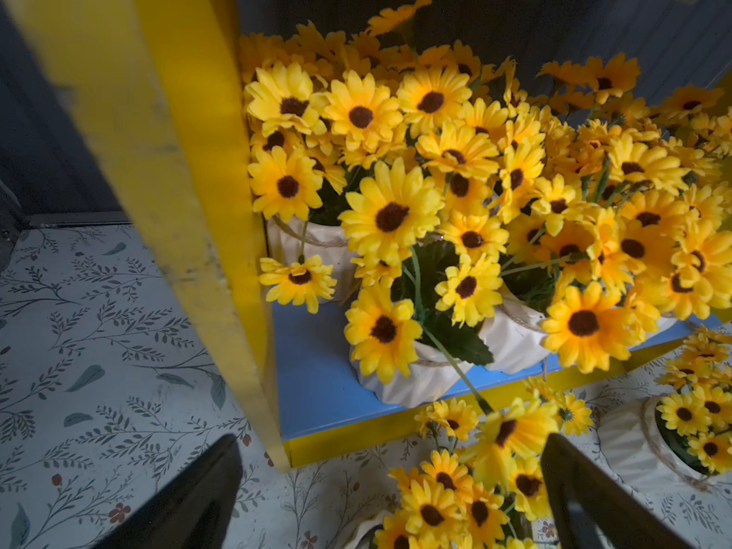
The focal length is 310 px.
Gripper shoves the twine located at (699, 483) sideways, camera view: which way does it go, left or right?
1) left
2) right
2) right
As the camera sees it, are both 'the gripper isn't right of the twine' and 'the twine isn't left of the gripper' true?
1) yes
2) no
1) yes
